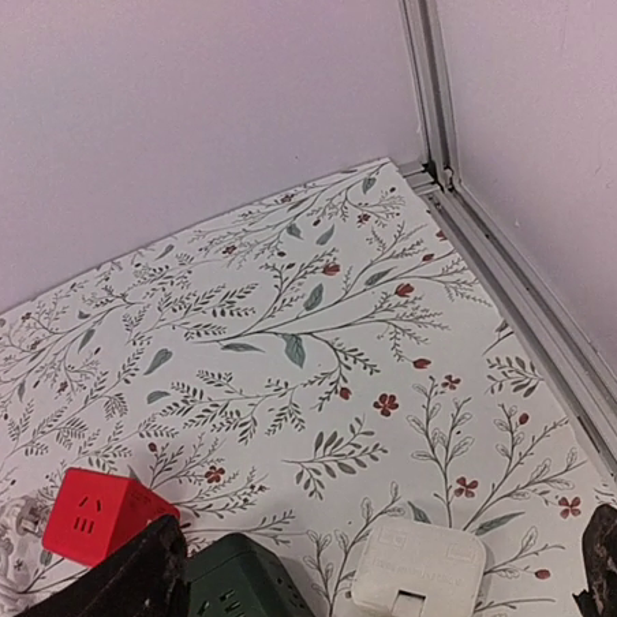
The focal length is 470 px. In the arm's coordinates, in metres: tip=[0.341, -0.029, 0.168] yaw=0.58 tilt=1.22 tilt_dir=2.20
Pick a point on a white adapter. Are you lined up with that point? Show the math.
White adapter: at (421, 571)
Going straight down, the gripper lands at: (422, 615)
Error right in the image ≈ 0.001 m
Error up in the image ≈ 0.023 m
Image right, in the arm's axes = (cos(yaw), sin(yaw)) = (cos(0.58), sin(0.58)) = (0.836, 0.548)
Image up, in the arm's axes = (-sin(yaw), cos(yaw)) = (-0.548, 0.836)
Move = error right × image right + error up × image up = 0.001 × (0.836, 0.548) + 0.023 × (-0.548, 0.836) = (-0.012, 0.020) m
Target = tip + move = (0.341, -0.029) + (-0.012, 0.020) = (0.329, -0.009) m
Distance to move = √((-0.012)² + 0.020²) = 0.023 m
Lined up (within 0.02 m)? 0.023 ≥ 0.02, so no
